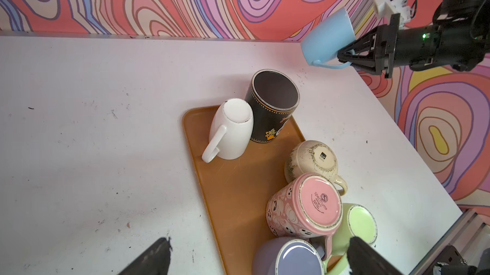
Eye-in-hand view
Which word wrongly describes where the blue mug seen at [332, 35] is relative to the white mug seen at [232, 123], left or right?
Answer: Left.
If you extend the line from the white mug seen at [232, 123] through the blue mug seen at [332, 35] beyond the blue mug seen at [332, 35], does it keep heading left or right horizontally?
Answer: Right.
